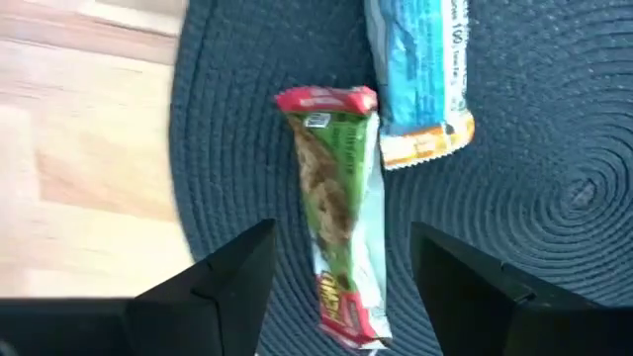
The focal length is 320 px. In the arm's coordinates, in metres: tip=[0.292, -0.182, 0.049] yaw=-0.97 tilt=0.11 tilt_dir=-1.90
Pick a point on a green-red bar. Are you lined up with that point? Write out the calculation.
Green-red bar: pixel (336, 207)
Going straight down, the gripper lands at: (339, 204)
Gap right in the image ≈ -0.001 m
Gap up in the image ≈ -0.003 m
Image right, in the arm's axes = (cos(yaw), sin(yaw)) = (cos(-0.97), sin(-0.97)) = (0.565, -0.825)
Image up, in the arm's axes = (-sin(yaw), cos(yaw)) = (0.825, 0.565)
Move = gap right × image right + gap up × image up = -0.001 × (0.565, -0.825) + (-0.003) × (0.825, 0.565) = (-0.003, -0.001) m
New position = tip + move = (0.292, -0.182) + (-0.003, -0.001) = (0.289, -0.183) m
Length of the move = √((-0.003)² + (-0.001)²) = 0.003 m
Lined up (within 0.02 m)? 0.003 < 0.02, so yes
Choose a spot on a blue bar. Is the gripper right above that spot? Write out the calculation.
Blue bar: pixel (420, 68)
Going straight down, the gripper lands at: (339, 204)
Gap right in the image ≈ 0.031 m
Gap up in the image ≈ 0.050 m
Image right, in the arm's axes = (cos(yaw), sin(yaw)) = (cos(-0.97), sin(-0.97)) = (0.565, -0.825)
Image up, in the arm's axes = (-sin(yaw), cos(yaw)) = (0.825, 0.565)
Move = gap right × image right + gap up × image up = 0.031 × (0.565, -0.825) + 0.050 × (0.825, 0.565) = (0.059, 0.003) m
New position = tip + move = (0.292, -0.182) + (0.059, 0.003) = (0.351, -0.179) m
Length of the move = √(0.059² + 0.003²) = 0.059 m
Lined up (within 0.02 m)? 0.059 ≥ 0.02, so no
